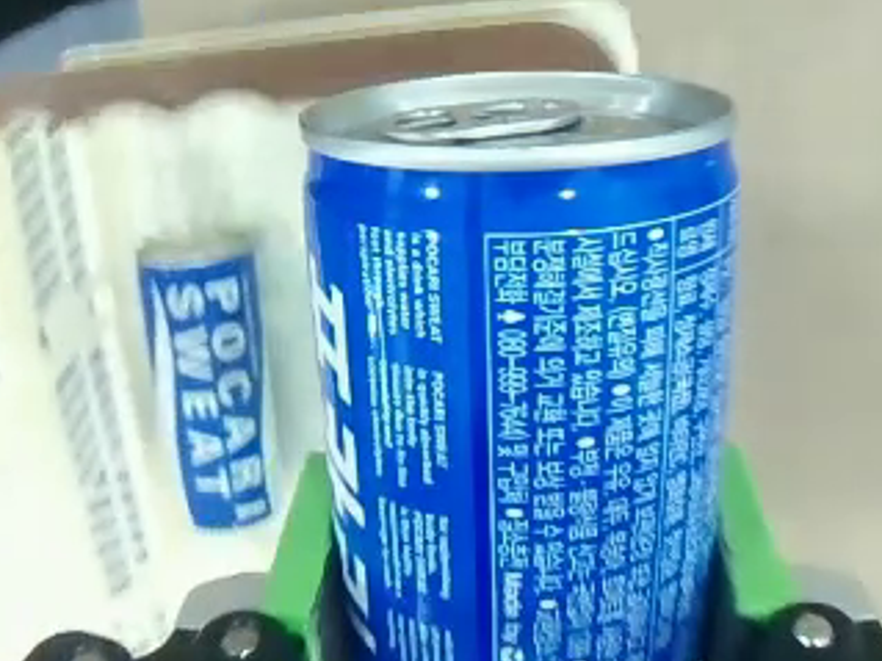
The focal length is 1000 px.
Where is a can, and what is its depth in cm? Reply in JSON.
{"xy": [523, 233], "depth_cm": 9.6}
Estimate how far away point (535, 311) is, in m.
0.098
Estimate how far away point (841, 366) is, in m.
0.412
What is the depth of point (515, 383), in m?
0.100
